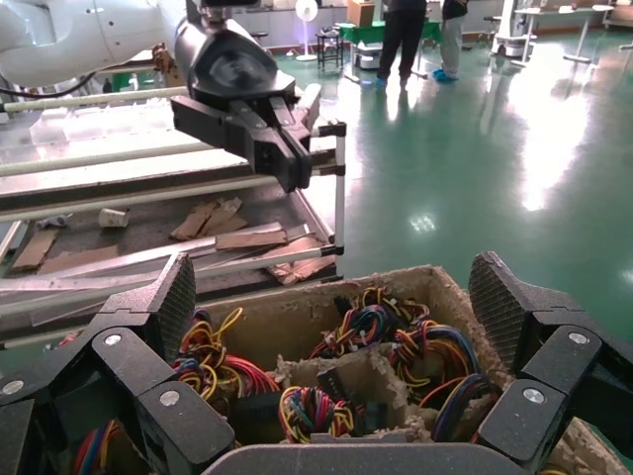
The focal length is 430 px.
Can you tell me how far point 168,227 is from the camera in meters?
1.479

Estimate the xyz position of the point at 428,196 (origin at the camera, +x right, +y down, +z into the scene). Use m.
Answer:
(0.654, -0.240, 2.554)

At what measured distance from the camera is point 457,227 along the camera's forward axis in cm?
227.6

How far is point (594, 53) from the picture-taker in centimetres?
546.4

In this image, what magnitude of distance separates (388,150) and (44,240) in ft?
7.654

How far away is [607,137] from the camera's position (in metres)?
3.283

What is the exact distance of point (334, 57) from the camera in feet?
17.591

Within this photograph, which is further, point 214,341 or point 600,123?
point 600,123

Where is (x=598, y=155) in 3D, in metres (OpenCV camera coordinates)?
(1.934, -0.560, 3.011)

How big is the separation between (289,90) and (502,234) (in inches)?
84.14

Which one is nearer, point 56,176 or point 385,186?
point 56,176

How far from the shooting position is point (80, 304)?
46.91 inches

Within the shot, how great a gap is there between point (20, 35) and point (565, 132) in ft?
12.272

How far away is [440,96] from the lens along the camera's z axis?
424.6 cm

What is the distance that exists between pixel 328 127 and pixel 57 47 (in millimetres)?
673

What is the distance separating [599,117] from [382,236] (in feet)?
8.881

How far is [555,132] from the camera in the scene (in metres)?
3.402

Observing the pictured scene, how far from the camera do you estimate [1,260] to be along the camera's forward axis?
1244 millimetres

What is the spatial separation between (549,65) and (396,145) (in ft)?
10.606

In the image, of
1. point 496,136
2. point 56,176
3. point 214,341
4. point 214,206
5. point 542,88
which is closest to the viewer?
point 214,341

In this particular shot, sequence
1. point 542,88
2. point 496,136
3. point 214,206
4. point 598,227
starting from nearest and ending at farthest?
1. point 214,206
2. point 598,227
3. point 496,136
4. point 542,88

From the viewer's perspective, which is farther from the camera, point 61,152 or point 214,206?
point 214,206

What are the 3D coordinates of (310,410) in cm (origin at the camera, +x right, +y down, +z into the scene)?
(-0.5, 11.7, 29.2)
